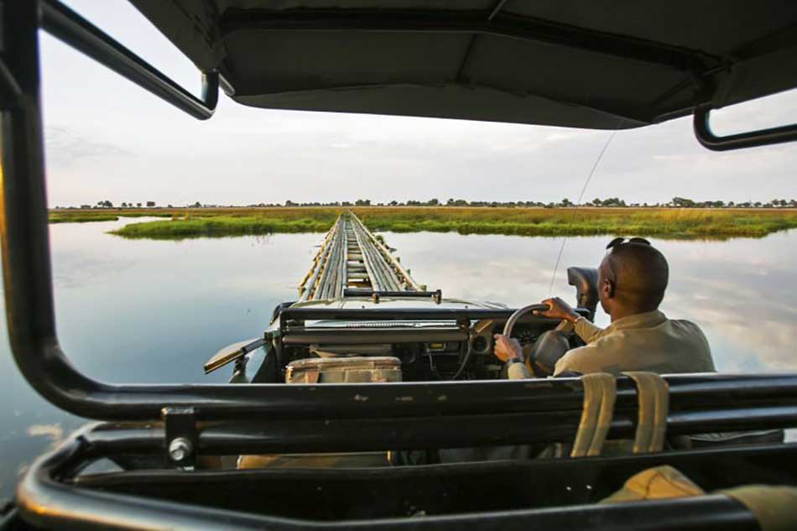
**Which is nearer in depth, the khaki shirt or the steering wheel at pixel x=542, y=345?**
When the khaki shirt and the steering wheel at pixel x=542, y=345 are compared by distance to the camera, the closer is the khaki shirt.

**What's the depth to the driver?**
The range from the camera to the driver is 6.1ft.

**Determine the physical width of the driver.**
The driver measures 1.3ft across.

